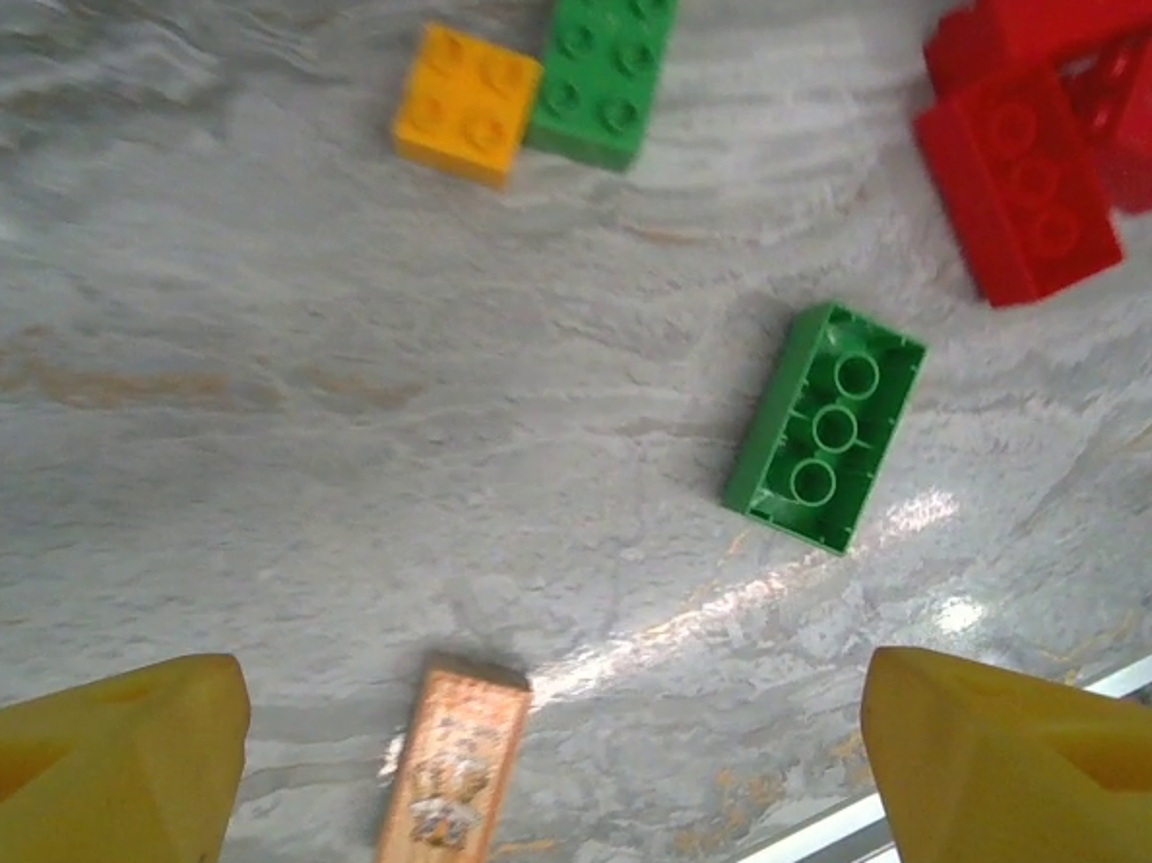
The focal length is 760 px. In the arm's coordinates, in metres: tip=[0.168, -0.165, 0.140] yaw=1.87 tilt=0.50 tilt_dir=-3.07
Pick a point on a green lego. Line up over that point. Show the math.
Green lego: at (615, 10)
Spot straight below the gripper: (496, 545)
Gap right in the picture ~ 0.030 m
Gap up in the picture ~ 0.146 m
Picture right, in the arm's axes = (cos(yaw), sin(yaw)) = (cos(1.87), sin(1.87)) = (-0.295, 0.956)
Picture up, in the arm's axes = (-sin(yaw), cos(yaw)) = (-0.956, -0.295)
Move = gap right * picture right + gap up * picture up = 0.030 * (-0.295, 0.956) + 0.146 * (-0.956, -0.295) = (-0.148, -0.014) m
Goal = tip + move = (0.168, -0.165) + (-0.148, -0.014) = (0.020, -0.179) m
Length of the move = sqrt((-0.148)**2 + (-0.014)**2) = 0.149 m
Already lined up (within 0.02 m)? 0.149 >= 0.02, so no
